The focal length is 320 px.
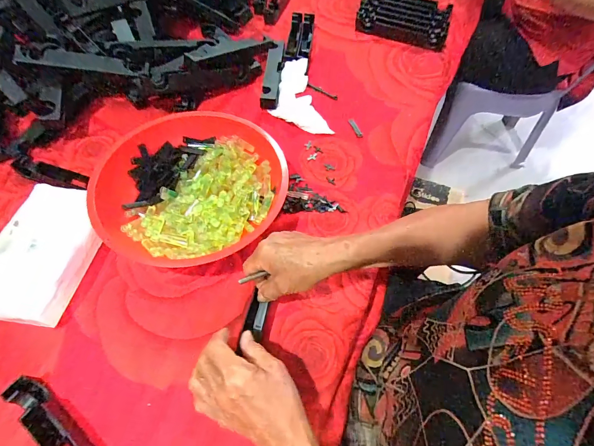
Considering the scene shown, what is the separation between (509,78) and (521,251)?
34.24 inches

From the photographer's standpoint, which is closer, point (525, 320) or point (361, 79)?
point (525, 320)

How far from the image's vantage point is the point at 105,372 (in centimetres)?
36.5

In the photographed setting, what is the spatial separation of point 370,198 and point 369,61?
35.7cm

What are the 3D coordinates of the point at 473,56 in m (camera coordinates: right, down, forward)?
(0.472, -0.445, 0.864)

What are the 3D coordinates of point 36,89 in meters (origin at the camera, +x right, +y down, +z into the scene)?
(-0.430, -0.220, 0.532)

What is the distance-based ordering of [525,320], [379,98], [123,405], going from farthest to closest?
[379,98], [123,405], [525,320]

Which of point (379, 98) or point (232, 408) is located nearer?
point (232, 408)

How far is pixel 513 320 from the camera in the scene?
23.1 cm

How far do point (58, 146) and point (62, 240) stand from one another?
10.27 inches

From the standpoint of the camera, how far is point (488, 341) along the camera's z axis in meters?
0.238

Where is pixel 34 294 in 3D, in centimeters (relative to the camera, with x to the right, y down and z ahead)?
(-30.1, 8.2, 37.0)

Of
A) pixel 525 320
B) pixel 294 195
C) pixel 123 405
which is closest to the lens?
pixel 525 320

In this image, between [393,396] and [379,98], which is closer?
[393,396]

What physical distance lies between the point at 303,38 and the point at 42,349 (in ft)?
2.382

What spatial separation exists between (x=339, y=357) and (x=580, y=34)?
0.898 m

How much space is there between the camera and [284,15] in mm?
780

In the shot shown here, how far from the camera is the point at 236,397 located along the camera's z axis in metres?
0.275

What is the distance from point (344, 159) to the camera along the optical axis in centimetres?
54.2

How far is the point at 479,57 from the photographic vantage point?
86.5 centimetres

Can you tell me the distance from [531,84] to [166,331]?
107.7 centimetres

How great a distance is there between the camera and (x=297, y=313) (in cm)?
40.7

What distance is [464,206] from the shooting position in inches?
14.49
